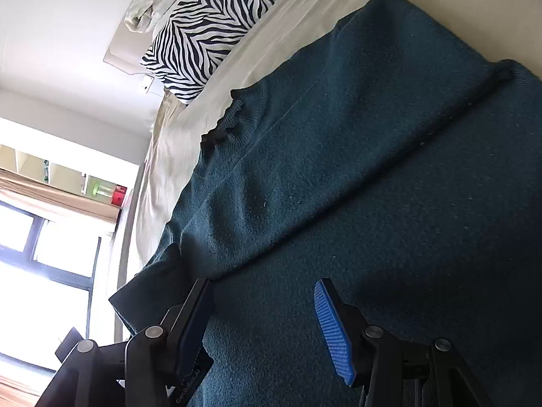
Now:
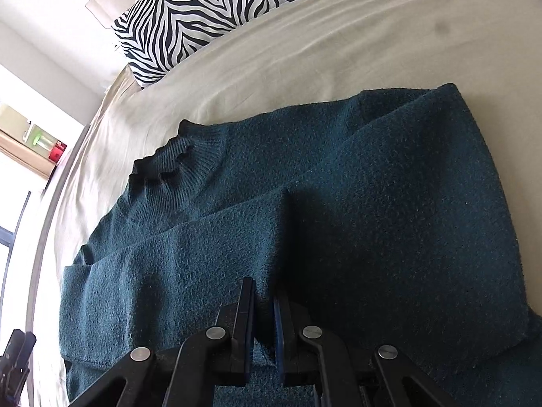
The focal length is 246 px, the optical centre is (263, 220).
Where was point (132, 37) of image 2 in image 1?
[164, 65]
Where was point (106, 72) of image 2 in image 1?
[145, 113]
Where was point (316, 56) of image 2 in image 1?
[309, 20]
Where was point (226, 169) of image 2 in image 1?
[270, 103]
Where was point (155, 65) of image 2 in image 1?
[192, 82]
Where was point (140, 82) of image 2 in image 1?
[184, 100]
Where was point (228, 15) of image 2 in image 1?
[238, 23]
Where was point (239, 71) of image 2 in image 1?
[262, 54]
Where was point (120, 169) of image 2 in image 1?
[189, 157]
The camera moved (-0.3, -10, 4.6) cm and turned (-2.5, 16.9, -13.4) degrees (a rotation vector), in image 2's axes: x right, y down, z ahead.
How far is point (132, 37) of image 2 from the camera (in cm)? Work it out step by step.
Same point in image 1: (164, 65)
Lens distortion: too large to triangulate
Depth by eye ~ 43.2 cm
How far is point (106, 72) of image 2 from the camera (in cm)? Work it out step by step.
Same point in image 1: (145, 113)
Lens distortion: too large to triangulate
Depth by eye ~ 143.7 cm
